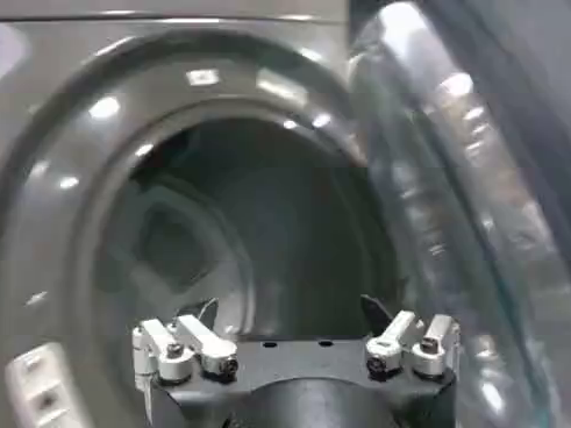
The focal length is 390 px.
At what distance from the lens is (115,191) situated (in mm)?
324

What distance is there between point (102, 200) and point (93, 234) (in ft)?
0.095

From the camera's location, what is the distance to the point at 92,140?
1.028ft

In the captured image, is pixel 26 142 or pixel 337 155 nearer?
pixel 26 142

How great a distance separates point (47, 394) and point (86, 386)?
2.7 cm

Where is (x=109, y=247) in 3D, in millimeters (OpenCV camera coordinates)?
(-149, 28, 321)

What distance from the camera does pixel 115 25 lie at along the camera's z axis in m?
0.349

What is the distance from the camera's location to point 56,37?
12.52 inches

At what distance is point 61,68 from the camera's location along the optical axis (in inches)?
12.37

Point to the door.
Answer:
[461,208]

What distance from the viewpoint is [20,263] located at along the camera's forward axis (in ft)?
0.903

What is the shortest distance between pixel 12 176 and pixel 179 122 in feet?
0.486

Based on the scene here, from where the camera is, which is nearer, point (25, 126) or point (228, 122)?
point (25, 126)

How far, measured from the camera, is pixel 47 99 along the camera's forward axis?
30.3cm

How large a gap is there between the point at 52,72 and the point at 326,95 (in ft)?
0.918

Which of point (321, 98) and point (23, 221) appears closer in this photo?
point (23, 221)

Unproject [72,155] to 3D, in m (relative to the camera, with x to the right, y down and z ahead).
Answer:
(-0.171, -0.047, 0.303)

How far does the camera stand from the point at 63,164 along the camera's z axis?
29.8cm
